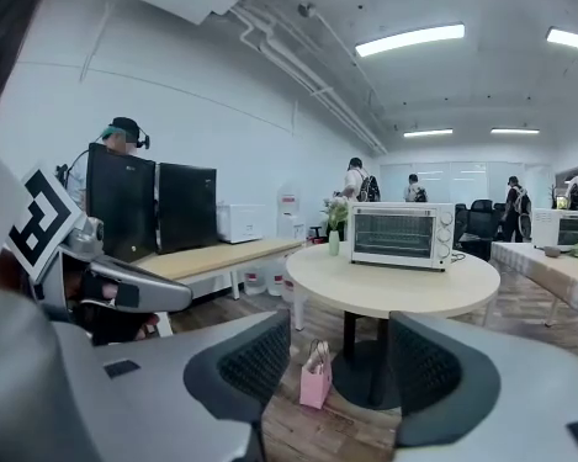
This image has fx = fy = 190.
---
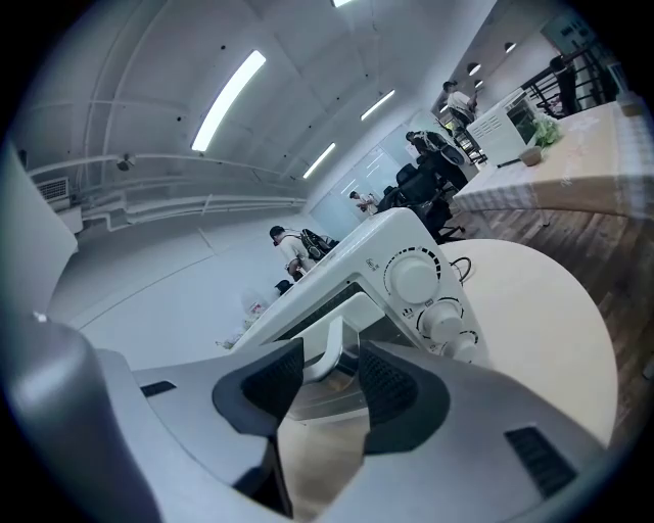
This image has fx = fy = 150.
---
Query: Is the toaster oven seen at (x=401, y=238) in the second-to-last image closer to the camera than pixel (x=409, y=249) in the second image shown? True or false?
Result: False
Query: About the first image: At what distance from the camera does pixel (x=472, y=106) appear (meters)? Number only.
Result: 2.94
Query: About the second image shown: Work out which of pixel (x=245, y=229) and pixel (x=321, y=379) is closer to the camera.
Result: pixel (x=321, y=379)
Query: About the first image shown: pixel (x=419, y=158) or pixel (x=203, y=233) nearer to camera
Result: pixel (x=203, y=233)
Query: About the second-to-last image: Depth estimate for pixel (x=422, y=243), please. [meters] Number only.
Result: 0.64
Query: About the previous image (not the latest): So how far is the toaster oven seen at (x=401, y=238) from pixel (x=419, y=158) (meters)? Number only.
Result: 5.66
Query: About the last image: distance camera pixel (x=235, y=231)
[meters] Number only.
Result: 2.86
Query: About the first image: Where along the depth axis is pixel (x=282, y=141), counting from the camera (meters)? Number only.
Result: 2.77
